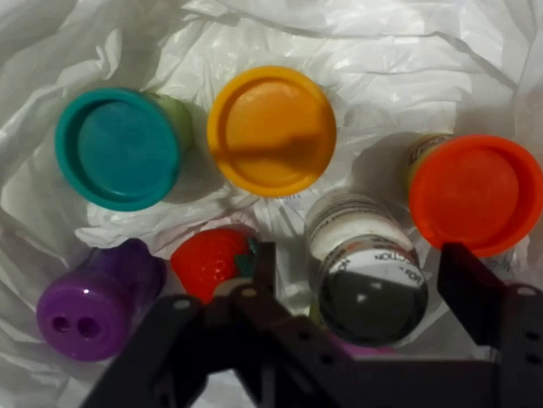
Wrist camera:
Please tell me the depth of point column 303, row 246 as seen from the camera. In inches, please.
It's roughly 9.0 in from the lens.
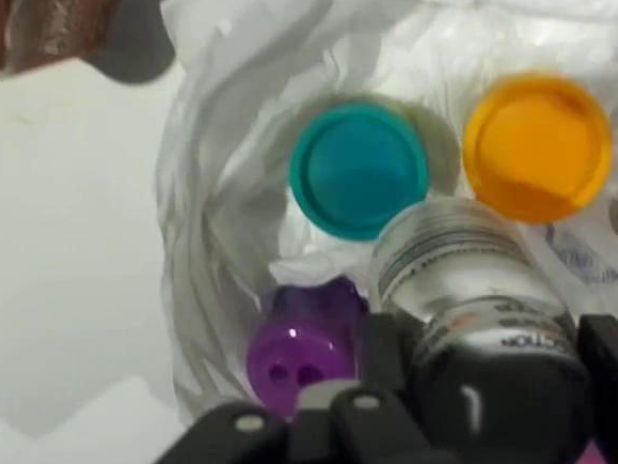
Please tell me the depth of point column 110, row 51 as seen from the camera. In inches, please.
It's roughly 13.6 in from the lens.
